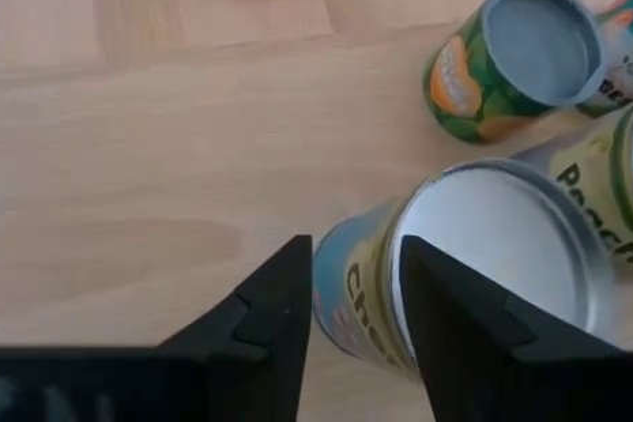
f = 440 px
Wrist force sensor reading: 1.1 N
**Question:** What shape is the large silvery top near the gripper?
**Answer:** The large silvery top is round.

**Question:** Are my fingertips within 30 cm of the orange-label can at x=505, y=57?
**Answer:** yes

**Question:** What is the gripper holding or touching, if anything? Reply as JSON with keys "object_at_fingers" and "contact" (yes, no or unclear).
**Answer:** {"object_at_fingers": "can", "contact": "unclear"}

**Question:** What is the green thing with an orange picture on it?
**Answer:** It is a small can.

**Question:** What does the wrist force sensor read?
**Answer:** The wrist force sensor reads 1.1 N.

